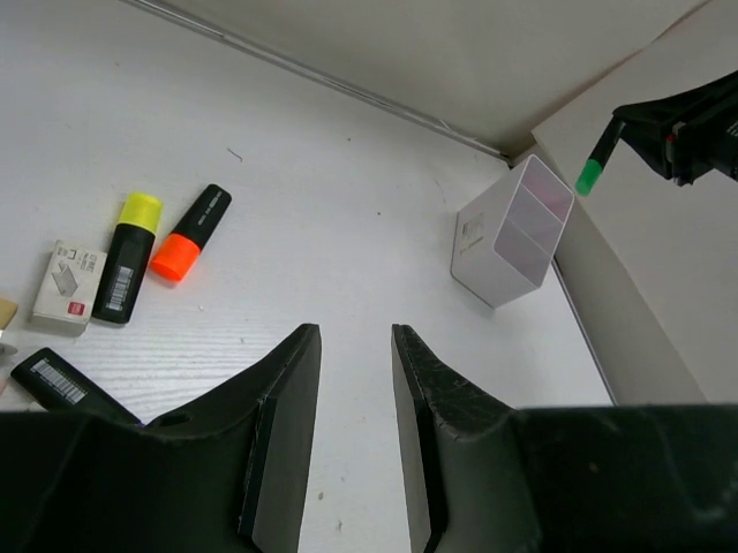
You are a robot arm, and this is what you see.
**Is the orange marker less than 40 centimeters from the gripper's fingertips? Reply YES or NO.**
YES

